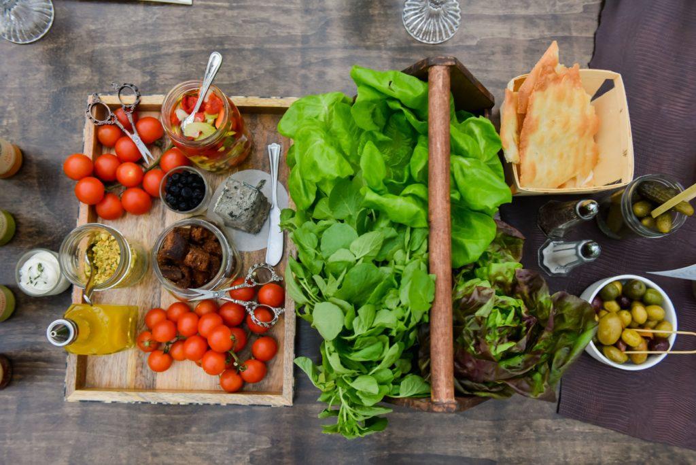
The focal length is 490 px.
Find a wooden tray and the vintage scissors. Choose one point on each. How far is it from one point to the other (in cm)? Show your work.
Wooden tray: pixel (151, 294), depth: about 64.9 cm
Vintage scissors: pixel (249, 281), depth: about 62.1 cm
Offset across the image: about 13.6 cm
Depth offset = 64.9 - 62.1 = 2.8 cm
Straight-line distance = sqrt(offset across the image^2 + depth offset^2) = sqrt(13.6^2 + 2.8^2) = 13.9 cm
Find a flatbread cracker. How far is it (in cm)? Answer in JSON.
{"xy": [557, 129], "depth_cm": 56.9}
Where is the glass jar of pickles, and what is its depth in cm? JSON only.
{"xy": [206, 128], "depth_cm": 58.5}
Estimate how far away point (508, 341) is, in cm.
49.6
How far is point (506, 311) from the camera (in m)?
0.502
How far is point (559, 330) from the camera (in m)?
0.523
